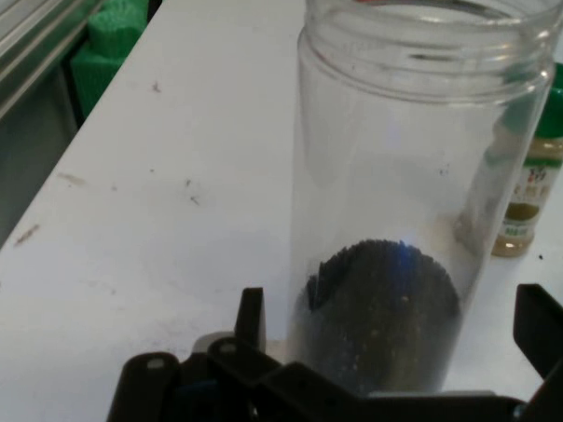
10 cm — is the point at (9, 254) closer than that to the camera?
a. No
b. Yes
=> a
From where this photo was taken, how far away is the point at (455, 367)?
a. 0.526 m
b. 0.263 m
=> b
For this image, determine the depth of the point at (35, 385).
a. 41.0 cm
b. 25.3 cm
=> b
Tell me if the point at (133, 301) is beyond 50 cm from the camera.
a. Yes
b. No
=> b
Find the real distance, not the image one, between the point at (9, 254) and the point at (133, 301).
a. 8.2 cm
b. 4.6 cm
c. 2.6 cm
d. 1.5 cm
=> a
